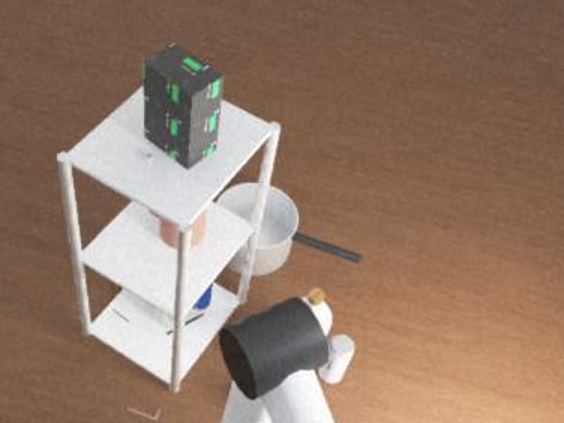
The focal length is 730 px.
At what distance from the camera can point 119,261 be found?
4.558 feet

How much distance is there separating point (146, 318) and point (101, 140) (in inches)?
22.51

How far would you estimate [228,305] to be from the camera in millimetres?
1695

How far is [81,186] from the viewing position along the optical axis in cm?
185.9

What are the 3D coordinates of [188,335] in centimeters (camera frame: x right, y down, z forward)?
(-21.2, 27.9, 163.0)

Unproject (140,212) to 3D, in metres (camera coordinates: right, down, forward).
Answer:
(-0.289, 0.001, 1.471)

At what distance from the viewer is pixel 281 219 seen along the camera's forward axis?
1.852m

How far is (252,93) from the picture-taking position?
2168 mm

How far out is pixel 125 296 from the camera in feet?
5.472

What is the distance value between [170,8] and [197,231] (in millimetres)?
1207

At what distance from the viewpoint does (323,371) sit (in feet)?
5.237

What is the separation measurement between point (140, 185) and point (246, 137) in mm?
210

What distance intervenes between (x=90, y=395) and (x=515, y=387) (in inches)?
37.10

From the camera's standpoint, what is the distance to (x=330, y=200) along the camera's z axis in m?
1.952

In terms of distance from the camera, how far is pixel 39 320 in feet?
5.267

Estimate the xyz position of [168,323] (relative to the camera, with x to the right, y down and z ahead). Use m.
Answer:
(-0.254, 0.250, 1.619)
